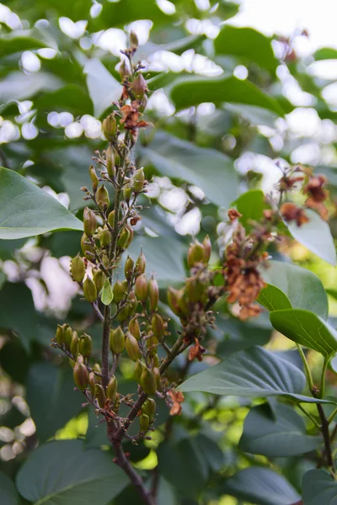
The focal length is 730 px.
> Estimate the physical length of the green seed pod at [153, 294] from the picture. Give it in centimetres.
1.3 centimeters
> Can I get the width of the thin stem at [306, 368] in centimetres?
0.2 centimeters
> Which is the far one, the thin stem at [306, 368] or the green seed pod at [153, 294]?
The thin stem
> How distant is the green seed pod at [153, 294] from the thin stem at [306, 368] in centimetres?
8.8 centimeters
